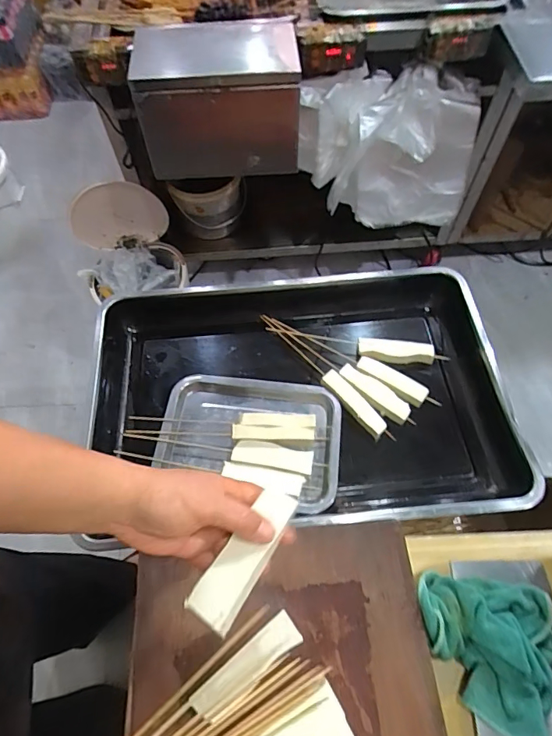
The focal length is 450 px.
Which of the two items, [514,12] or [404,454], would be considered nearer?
[404,454]

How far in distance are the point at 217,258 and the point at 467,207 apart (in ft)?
2.681

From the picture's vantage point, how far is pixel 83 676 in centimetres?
111.1

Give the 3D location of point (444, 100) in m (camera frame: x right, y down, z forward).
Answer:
(0.365, -0.578, 0.965)

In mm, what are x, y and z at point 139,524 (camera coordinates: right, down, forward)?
(-112, 128, 366)

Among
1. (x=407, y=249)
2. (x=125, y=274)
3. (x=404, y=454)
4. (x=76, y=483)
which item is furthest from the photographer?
(x=407, y=249)

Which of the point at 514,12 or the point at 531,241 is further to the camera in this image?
the point at 531,241

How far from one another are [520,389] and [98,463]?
1.383 m

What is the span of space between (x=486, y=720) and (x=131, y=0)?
139.5 cm

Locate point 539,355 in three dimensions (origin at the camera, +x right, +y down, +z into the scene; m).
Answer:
(0.877, -0.040, 1.490)

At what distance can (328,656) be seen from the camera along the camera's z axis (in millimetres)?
452

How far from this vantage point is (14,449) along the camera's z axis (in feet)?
1.101

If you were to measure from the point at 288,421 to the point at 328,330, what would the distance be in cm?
20.4

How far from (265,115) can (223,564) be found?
0.819 m

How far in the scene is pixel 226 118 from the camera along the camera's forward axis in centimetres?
86.5

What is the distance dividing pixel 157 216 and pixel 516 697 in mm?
1189

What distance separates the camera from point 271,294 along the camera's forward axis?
0.753 m

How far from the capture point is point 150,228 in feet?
4.055

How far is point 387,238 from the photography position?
1486mm

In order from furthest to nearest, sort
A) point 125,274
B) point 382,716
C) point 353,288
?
point 125,274 > point 353,288 > point 382,716

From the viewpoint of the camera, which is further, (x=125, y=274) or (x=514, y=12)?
(x=125, y=274)

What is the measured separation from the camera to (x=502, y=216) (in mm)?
1475

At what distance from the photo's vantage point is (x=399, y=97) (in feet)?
3.217
